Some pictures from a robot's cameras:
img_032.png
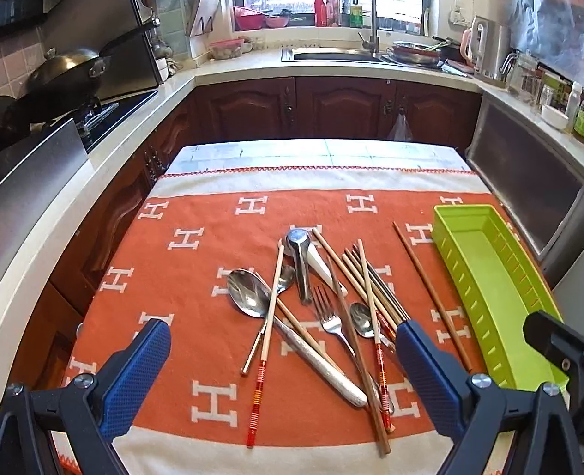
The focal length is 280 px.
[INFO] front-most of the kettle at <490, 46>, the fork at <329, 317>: The fork
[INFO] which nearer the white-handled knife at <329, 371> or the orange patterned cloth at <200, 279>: The white-handled knife
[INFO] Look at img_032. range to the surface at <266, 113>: 94 cm
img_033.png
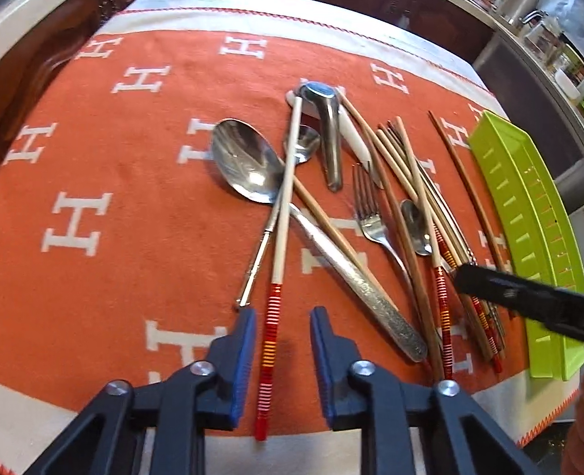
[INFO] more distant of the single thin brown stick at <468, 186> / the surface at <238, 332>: The single thin brown stick at <468, 186>
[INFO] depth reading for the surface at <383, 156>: 23 cm
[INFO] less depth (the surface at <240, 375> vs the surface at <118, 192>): The surface at <240, 375>
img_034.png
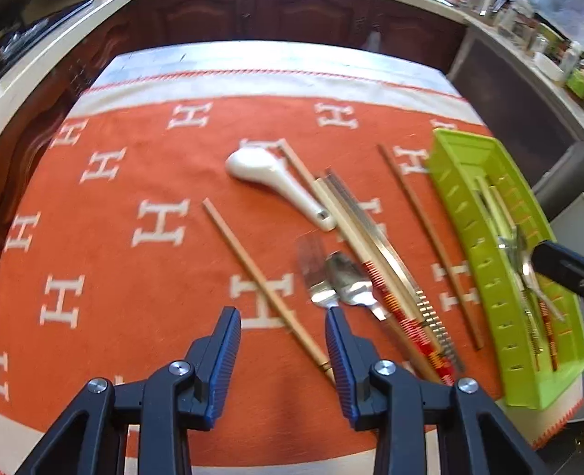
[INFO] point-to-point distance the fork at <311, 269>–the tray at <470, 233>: 16 cm
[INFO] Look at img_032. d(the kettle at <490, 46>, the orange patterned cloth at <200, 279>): 134 cm
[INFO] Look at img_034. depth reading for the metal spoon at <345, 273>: 21 cm
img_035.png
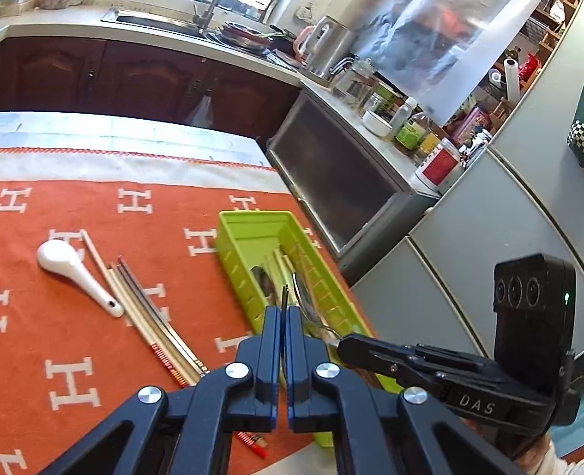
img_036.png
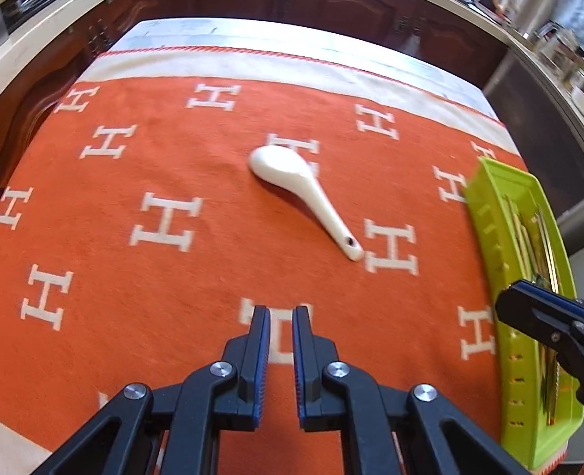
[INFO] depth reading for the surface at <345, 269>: 20 cm
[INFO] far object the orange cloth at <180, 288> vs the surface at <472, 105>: The surface at <472, 105>
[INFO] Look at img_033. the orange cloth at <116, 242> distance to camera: 15 cm
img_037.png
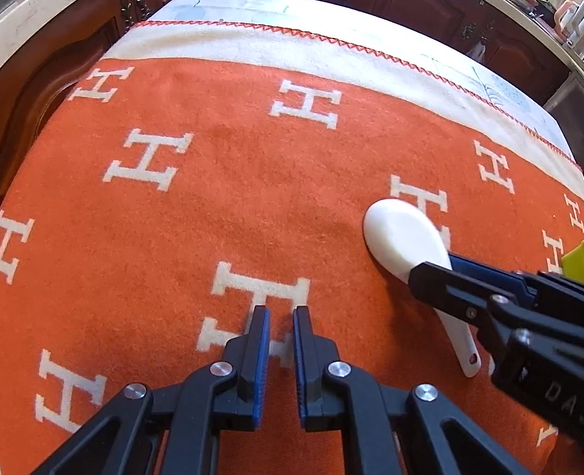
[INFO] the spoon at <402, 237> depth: 15 cm
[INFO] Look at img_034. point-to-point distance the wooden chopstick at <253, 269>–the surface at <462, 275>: 19 cm
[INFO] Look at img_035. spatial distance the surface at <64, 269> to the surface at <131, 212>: 13 cm
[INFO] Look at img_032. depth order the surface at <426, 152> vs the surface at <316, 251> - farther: The surface at <426, 152>
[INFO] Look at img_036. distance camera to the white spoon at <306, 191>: 21 cm
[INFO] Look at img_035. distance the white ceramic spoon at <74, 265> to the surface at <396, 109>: 111 cm
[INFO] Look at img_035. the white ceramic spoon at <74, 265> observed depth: 22 cm
